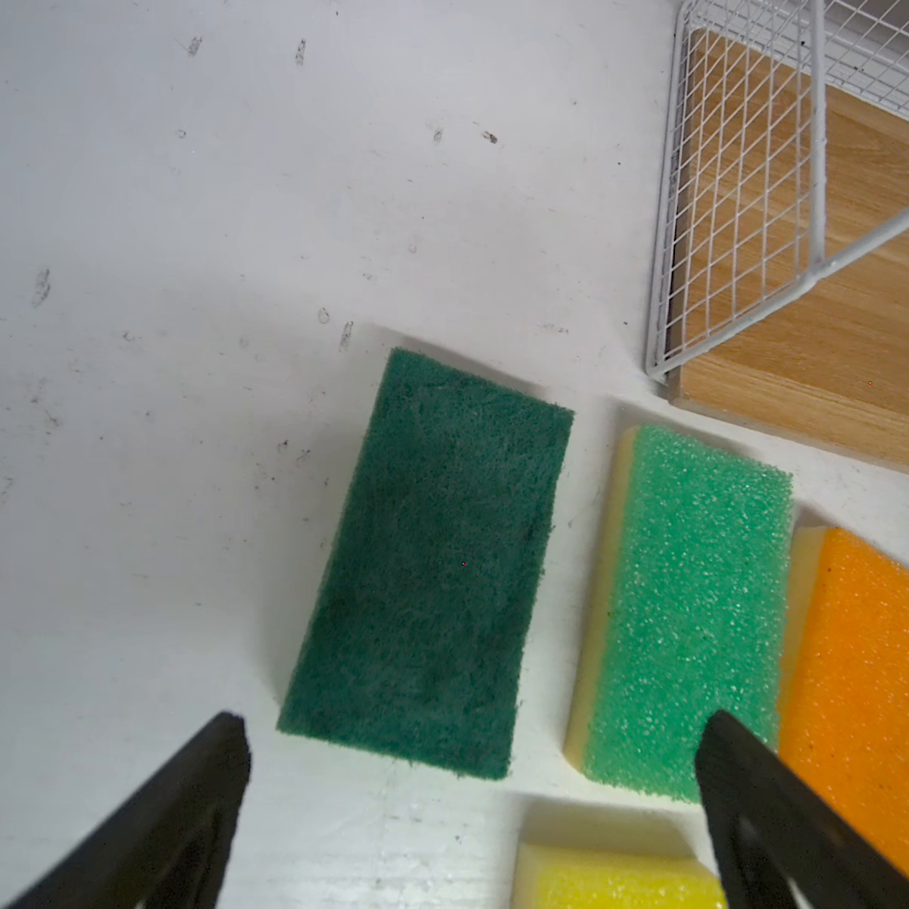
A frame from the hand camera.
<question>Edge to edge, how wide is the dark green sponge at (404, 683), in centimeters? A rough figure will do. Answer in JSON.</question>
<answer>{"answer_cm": 7}</answer>
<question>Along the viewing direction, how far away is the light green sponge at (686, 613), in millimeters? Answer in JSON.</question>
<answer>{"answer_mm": 182}</answer>
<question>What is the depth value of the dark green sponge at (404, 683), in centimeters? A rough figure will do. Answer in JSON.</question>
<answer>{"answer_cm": 15}</answer>
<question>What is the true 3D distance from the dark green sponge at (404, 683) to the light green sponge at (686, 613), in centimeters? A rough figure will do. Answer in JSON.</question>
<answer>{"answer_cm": 10}</answer>
